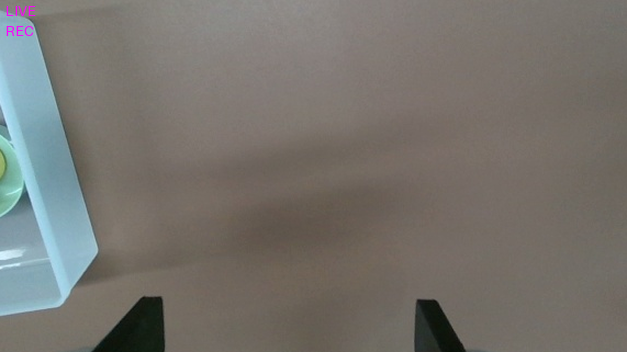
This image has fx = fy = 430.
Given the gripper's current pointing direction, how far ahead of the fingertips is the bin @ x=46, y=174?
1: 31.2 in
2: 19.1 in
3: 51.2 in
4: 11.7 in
4

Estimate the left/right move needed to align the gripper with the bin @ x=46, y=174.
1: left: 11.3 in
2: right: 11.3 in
1

